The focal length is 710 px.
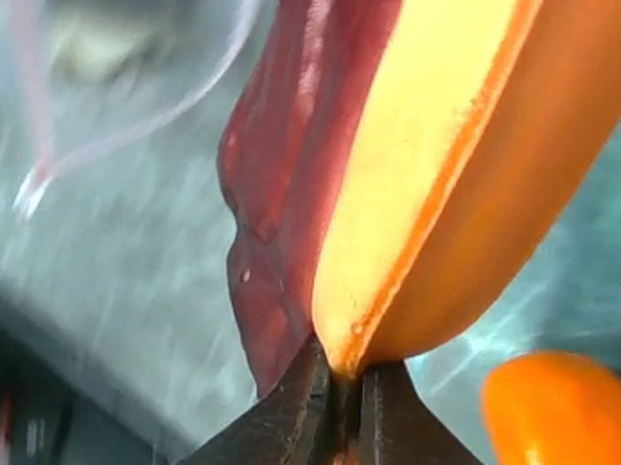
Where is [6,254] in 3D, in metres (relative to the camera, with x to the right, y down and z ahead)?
(-0.244, 0.018, 0.592)

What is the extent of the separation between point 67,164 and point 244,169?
1.385 ft

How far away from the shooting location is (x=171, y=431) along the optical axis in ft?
1.558

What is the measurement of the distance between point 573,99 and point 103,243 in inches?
18.41

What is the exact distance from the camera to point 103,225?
0.518 metres

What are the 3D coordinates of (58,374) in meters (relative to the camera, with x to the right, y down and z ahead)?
(-0.188, 0.107, 0.544)

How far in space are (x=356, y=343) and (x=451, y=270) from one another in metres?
0.021

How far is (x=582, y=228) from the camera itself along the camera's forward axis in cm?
31.2

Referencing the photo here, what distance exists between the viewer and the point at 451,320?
0.111 meters

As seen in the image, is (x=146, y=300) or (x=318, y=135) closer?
(x=318, y=135)

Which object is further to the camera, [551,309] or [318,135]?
[551,309]

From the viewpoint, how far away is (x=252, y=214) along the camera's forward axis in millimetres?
157

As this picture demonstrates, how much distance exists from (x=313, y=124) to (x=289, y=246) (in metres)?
0.026

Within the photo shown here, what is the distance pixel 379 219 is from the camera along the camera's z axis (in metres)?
0.103

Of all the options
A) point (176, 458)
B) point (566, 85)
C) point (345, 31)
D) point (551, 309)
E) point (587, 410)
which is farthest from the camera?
point (176, 458)

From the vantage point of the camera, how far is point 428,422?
0.092 m

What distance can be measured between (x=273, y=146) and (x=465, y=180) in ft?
0.188

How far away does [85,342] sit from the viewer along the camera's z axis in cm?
53.0

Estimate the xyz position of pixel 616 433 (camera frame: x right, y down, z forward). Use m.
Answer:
(0.111, 0.073, 0.243)

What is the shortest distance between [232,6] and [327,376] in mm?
372

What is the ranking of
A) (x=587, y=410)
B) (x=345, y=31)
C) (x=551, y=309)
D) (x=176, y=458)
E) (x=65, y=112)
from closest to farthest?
(x=345, y=31)
(x=587, y=410)
(x=551, y=309)
(x=176, y=458)
(x=65, y=112)

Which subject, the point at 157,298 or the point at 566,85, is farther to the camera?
the point at 157,298

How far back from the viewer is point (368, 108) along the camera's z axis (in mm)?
104
